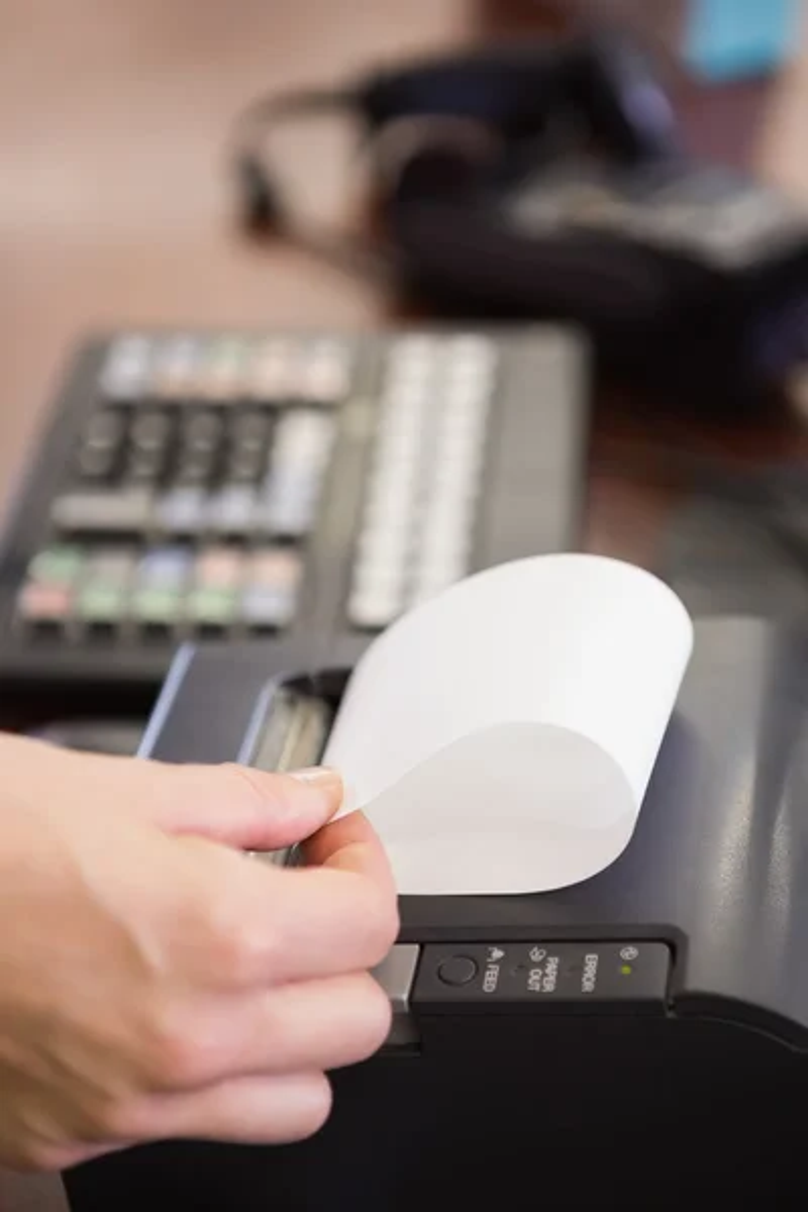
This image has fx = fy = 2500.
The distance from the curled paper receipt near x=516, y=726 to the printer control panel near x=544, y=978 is 62 millimeters.
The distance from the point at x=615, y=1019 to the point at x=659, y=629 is 106 millimeters.
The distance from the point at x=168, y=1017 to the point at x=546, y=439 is 381 millimeters.
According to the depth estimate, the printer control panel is 604 millimeters from the camera.
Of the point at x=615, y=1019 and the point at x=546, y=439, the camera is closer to the point at x=615, y=1019.
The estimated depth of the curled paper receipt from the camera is 618 millimeters.
